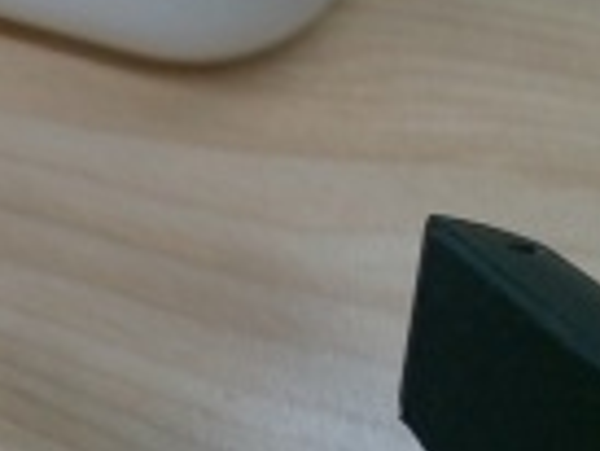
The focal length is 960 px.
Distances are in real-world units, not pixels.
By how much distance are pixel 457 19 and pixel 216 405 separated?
0.318 feet

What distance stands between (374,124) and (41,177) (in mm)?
63

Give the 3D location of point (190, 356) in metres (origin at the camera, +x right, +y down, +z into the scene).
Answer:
(-0.018, 0.022, 0.157)

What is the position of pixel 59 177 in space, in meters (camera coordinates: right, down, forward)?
(-0.045, -0.009, 0.173)

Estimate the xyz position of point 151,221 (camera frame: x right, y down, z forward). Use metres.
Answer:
(-0.027, -0.001, 0.170)

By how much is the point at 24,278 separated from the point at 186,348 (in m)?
0.031

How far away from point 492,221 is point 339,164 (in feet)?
0.092

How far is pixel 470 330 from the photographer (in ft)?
0.322

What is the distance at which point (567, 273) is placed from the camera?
0.318ft

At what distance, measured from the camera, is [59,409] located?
0.488 ft

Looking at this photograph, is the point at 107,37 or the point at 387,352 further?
the point at 107,37

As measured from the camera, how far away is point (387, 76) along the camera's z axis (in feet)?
0.638

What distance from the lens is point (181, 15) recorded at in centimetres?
17.3

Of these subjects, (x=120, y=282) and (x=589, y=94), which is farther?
(x=589, y=94)

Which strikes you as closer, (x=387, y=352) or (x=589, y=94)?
(x=387, y=352)

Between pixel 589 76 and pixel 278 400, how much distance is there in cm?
9.1

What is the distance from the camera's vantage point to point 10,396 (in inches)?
5.87

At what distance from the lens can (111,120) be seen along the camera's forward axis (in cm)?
18.2

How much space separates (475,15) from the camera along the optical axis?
0.206 metres

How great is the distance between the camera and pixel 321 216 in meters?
0.175

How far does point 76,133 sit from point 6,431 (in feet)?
0.200
